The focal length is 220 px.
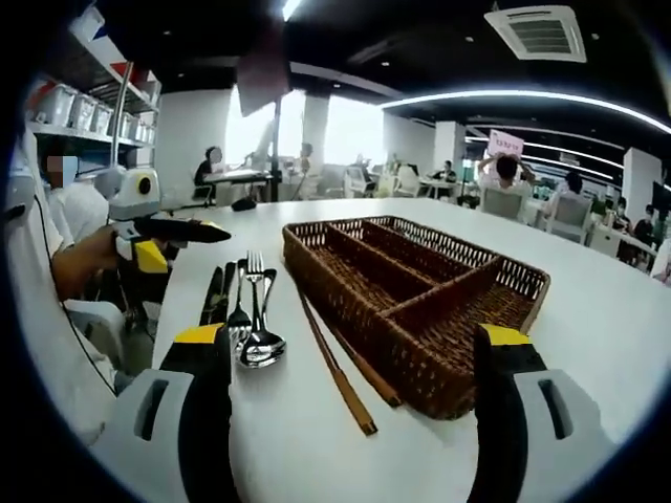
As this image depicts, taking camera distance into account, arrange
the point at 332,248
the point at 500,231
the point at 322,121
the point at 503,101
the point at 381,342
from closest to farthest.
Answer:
1. the point at 381,342
2. the point at 332,248
3. the point at 500,231
4. the point at 503,101
5. the point at 322,121

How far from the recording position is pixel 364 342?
173 mm

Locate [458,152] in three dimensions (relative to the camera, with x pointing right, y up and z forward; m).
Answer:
(3.005, 2.197, 5.186)

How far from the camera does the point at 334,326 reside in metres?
0.207

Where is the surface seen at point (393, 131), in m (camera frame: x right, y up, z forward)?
(1.194, 2.646, 5.238)

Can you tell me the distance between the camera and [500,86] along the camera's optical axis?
2.424 meters

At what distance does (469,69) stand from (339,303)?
3959 mm

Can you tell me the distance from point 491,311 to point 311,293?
227 mm

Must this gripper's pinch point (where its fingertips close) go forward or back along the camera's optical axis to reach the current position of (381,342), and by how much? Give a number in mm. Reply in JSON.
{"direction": "forward", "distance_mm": 26}

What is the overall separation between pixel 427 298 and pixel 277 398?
0.509 feet

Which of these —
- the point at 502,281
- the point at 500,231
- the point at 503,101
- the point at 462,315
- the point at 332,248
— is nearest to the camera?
the point at 462,315

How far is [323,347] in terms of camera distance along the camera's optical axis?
0.599ft

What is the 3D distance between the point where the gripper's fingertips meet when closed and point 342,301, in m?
0.074

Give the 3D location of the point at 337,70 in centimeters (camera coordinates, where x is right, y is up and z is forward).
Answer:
(-20.2, 314.2, 343.5)

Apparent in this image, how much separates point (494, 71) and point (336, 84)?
334.6cm

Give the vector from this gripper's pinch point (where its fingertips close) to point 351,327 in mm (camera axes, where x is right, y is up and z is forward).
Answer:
(-8, -30, 61)

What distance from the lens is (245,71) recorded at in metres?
0.835

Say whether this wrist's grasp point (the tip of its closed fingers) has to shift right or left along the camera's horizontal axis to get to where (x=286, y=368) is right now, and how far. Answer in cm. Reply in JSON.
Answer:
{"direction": "left", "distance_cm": 6.2}

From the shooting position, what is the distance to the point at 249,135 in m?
3.841

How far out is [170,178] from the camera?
3044 mm

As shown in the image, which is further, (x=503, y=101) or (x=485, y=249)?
(x=503, y=101)

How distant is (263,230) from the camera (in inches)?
19.48

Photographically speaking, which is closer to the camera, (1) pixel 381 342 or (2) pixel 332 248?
(1) pixel 381 342

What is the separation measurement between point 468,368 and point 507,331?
0.335ft

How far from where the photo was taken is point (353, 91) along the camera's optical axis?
4.397m

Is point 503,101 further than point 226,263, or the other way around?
point 503,101

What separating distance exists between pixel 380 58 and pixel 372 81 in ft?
2.763
